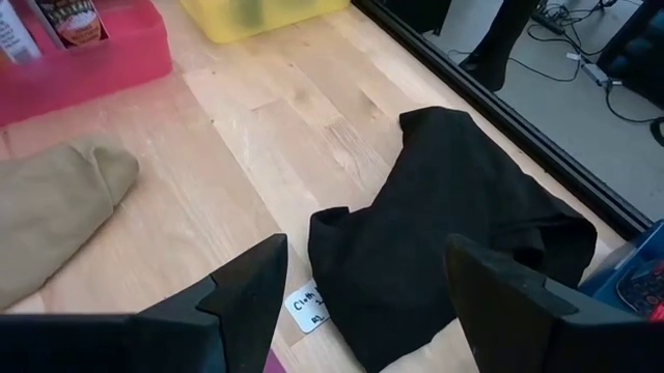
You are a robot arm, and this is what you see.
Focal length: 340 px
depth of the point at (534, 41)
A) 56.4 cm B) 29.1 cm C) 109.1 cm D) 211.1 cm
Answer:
D)
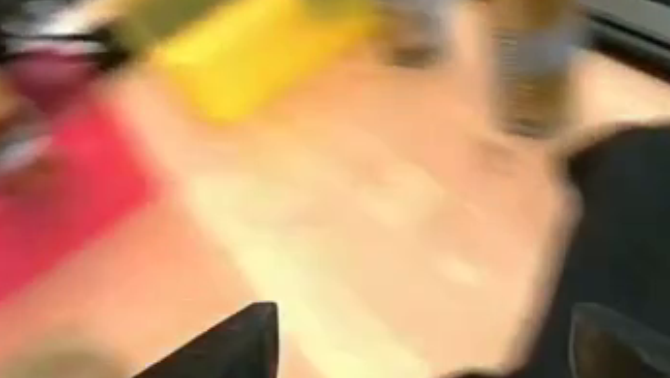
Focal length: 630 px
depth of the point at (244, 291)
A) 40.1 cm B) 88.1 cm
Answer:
A)
